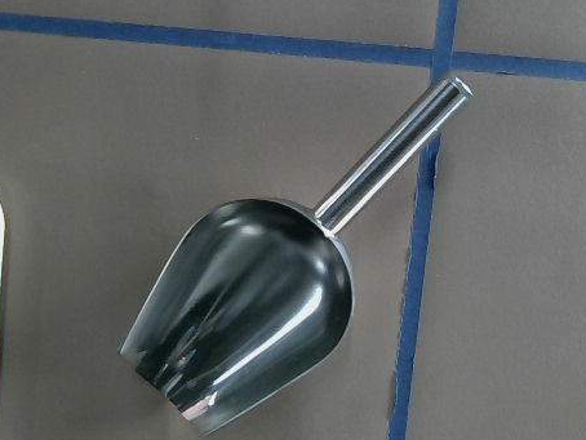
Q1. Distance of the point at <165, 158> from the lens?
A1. Estimated at 353 millimeters.

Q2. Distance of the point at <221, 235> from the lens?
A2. Estimated at 312 millimeters.

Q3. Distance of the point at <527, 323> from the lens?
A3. Estimated at 330 millimeters.

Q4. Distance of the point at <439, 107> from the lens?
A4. Estimated at 278 millimeters.

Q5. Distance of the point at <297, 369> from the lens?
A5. Estimated at 321 millimeters.

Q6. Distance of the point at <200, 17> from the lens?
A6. Estimated at 346 millimeters.

